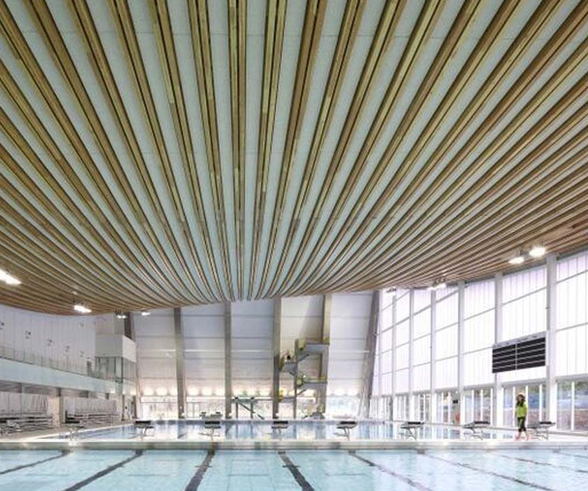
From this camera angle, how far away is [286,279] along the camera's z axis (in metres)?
18.2

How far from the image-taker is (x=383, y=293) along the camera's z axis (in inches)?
1329

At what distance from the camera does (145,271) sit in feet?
50.1

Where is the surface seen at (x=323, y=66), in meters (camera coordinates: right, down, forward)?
(0.25, -1.55, 5.65)

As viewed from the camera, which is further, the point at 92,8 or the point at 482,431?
the point at 482,431

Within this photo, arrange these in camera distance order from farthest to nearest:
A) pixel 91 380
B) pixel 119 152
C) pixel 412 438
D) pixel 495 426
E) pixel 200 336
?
pixel 200 336 > pixel 91 380 > pixel 495 426 > pixel 412 438 > pixel 119 152

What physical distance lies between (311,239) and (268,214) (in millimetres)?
2330

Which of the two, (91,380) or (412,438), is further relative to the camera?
(91,380)

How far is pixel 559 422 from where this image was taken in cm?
1935

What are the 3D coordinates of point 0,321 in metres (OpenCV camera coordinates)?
(-9.64, 2.47, 20.41)

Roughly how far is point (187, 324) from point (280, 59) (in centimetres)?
2928

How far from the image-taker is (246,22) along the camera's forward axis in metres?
4.86

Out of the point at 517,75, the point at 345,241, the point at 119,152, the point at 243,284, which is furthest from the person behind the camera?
the point at 243,284

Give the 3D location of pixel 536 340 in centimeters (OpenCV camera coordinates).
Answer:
(740, 291, 1990)

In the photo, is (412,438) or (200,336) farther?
(200,336)

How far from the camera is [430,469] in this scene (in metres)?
10.7

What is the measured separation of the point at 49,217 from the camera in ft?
32.5

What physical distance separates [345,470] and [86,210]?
5.95 m

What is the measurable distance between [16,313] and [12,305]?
2.53ft

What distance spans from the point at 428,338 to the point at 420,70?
79.3 feet

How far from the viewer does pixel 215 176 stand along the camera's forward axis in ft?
27.9

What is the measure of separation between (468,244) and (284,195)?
6077mm

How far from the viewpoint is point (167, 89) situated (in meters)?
5.83
